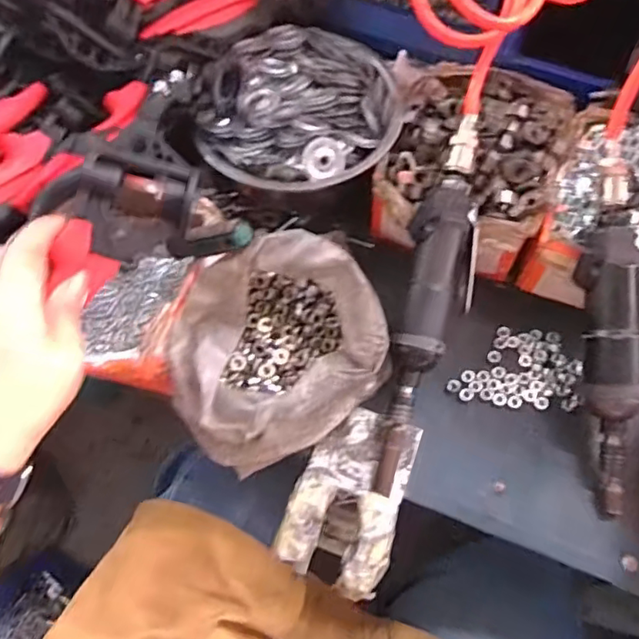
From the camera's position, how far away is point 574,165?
462 millimetres

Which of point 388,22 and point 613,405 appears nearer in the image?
point 613,405

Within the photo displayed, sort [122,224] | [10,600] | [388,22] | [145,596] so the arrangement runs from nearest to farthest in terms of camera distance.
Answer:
[122,224], [145,596], [388,22], [10,600]

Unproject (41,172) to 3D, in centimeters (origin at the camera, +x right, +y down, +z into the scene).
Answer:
(-22.0, -11.6, 45.4)

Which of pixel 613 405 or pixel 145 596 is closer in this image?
pixel 613 405

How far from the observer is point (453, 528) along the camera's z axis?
0.561 m

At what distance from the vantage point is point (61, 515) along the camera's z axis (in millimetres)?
936

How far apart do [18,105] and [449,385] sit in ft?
1.363

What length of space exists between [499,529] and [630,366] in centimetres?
15.3

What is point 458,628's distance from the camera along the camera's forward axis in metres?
0.523

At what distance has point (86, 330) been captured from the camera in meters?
0.437

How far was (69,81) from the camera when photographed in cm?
47.3

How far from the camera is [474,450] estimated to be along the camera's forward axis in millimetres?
435

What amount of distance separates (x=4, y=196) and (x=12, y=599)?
709mm

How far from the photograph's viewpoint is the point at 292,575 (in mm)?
511

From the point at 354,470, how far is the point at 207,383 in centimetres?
13.0

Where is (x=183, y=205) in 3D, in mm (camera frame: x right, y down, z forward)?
(-90, -75, 374)

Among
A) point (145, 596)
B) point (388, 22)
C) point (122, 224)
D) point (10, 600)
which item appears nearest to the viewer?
point (122, 224)

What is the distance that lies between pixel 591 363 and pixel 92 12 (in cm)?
47.1

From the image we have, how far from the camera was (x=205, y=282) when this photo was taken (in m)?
0.409

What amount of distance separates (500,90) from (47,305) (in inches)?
15.94

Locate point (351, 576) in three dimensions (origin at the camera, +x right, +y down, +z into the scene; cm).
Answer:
(2.2, 17.2, 37.0)

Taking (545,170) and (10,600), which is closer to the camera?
(545,170)
